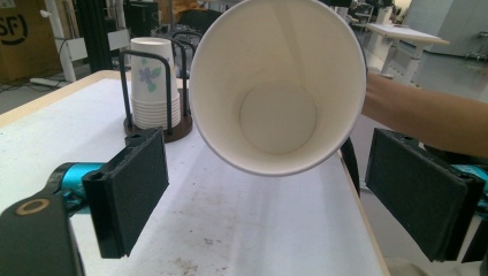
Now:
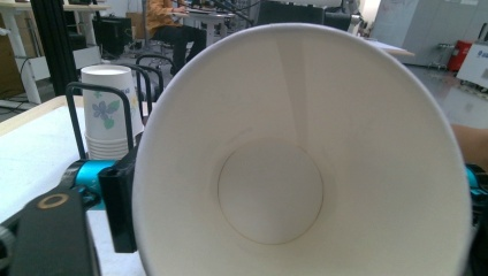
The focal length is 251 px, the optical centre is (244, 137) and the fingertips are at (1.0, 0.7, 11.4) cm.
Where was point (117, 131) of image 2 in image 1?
[159, 94]
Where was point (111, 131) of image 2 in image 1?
[153, 94]
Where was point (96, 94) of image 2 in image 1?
[142, 61]
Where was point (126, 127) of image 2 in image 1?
[166, 90]
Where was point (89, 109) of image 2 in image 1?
[136, 74]
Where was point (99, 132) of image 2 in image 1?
[144, 95]
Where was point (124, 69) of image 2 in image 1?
[165, 41]
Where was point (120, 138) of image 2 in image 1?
[161, 100]
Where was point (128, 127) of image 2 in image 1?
[168, 90]
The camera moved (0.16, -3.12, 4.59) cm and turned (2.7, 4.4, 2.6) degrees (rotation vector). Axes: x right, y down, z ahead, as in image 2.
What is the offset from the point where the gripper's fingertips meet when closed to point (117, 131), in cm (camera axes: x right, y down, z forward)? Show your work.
Match in image 1: (159, 94)
Lens distortion: small
Without the rotation = (159, 94) rotated by (-2.7, -4.4, -2.6) degrees = (136, 109)
Disparity in y = 109 - 131 = -22 px
Pixels from centre = 109 - 137 = -28 px
Depth = (focal length · move down - pixels from centre · move ahead) / disparity = (251 · (-3.12) - (-28) · 4.59) / (-22) = (-783.12 - (-128.52)) / (-22) = -654.6 / (-22) = 29.8 cm
Right of the camera = (x - centre x) · depth / focal length = (117 - 244) · 29.8 / 251 = -15.1 cm
Down from the camera = (y - centre y) · depth / focal length = (131 - 137) · 29.8 / 251 = -0.7 cm
From the fingertips = (right, down, depth) - fingertips = (-15.1, -0.7, 29.8) - (1.0, 0.7, 11.4) = (-16.1, -1.4, 18.4) cm
Would closing now pinch that exact spot? no
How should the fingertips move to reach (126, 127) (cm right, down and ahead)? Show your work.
Match in image 1: (166, 90)
Lens distortion: small
Without the rotation = (166, 90) rotated by (-2.7, -4.4, -2.6) degrees = (143, 105)
Disparity in y = 105 - 127 = -22 px
Pixels from centre = 105 - 137 = -32 px
Depth = (focal length · move down - pixels from centre · move ahead) / disparity = (251 · (-3.12) - (-32) · 4.59) / (-22) = (-783.12 - (-146.88)) / (-22) = -636.24 / (-22) = 28.9 cm
Right of the camera ≈ -13.7 cm
Down from the camera ≈ -1.3 cm
From the fingertips = (right, down, depth) - fingertips = (-13.7, -1.3, 28.9) - (1.0, 0.7, 11.4) = (-14.7, -2.0, 17.5) cm
Would closing now pinch that exact spot? no
